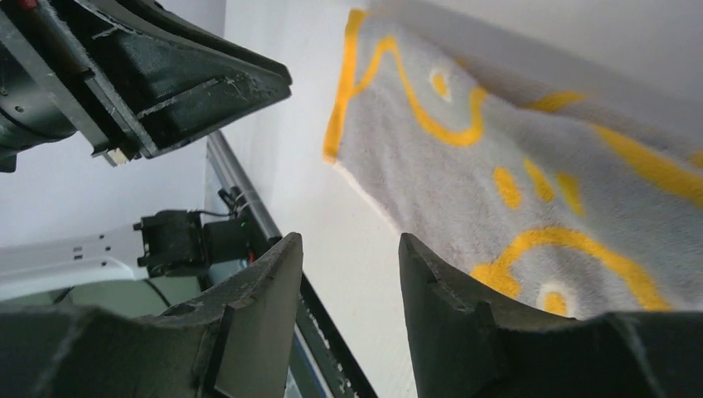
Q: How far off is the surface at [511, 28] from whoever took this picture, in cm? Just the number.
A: 17.1
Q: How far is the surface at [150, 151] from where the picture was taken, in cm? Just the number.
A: 19.8
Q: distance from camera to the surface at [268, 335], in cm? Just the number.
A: 8.8
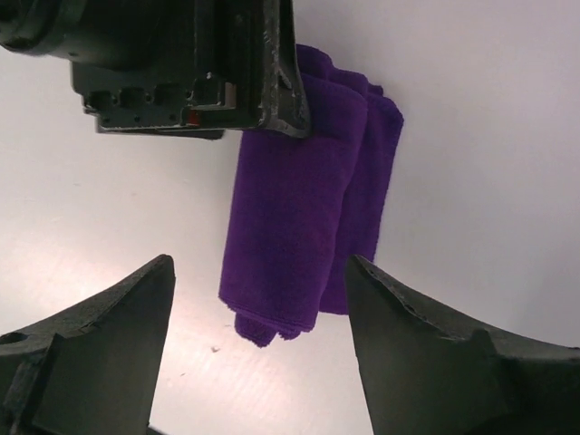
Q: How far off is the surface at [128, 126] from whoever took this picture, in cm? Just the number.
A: 16.0
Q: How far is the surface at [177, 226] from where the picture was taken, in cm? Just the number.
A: 25.4
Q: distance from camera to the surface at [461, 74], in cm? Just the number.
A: 27.5
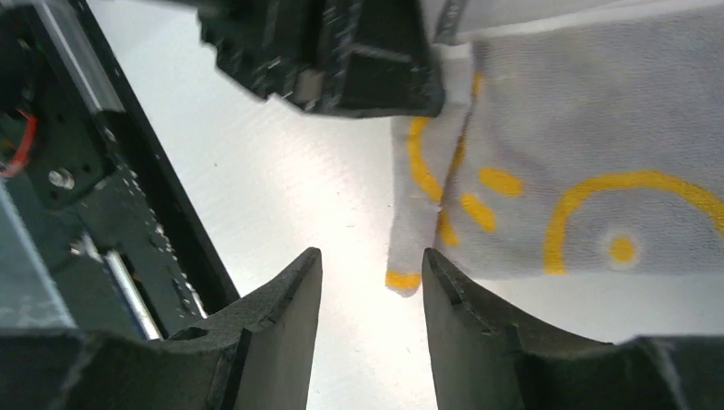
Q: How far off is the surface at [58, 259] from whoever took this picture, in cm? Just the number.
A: 30.9
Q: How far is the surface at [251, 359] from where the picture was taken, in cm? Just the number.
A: 6.4
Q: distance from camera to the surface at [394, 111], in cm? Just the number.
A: 16.0
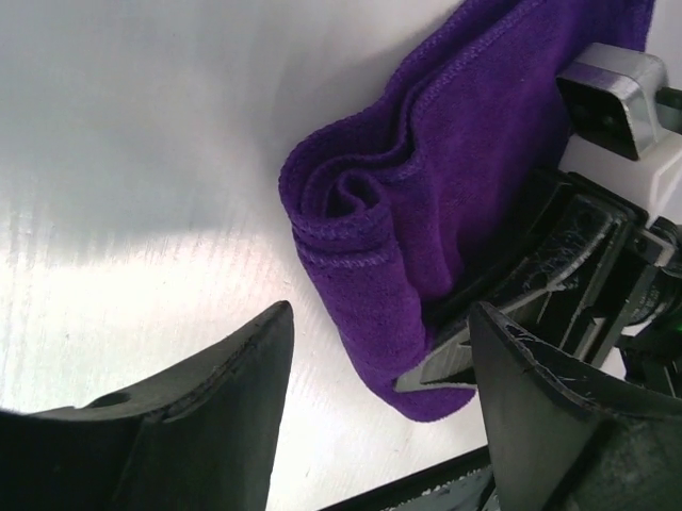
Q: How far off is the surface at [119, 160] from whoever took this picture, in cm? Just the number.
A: 13.6
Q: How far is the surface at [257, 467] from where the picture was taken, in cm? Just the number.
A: 10.6
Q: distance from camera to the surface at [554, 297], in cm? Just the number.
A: 20.8
